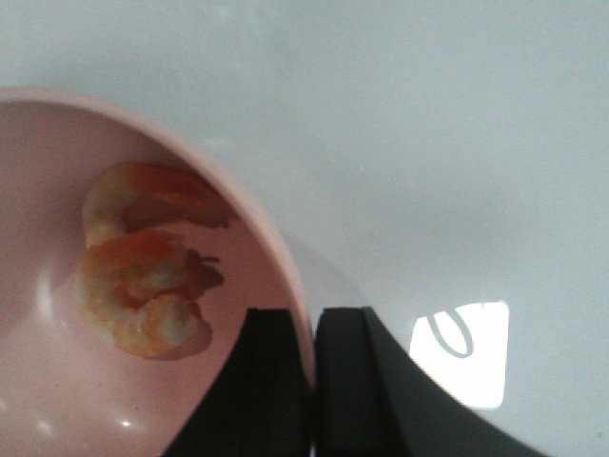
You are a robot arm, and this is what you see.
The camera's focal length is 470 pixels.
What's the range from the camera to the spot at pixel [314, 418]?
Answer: About 8.4 cm.
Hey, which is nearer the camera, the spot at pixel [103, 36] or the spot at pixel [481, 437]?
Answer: The spot at pixel [481, 437].
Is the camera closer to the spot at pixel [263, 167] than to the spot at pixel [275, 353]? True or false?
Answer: False.
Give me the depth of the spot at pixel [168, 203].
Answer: About 16.5 cm.
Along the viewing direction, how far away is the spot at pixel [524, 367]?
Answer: About 18.1 cm.
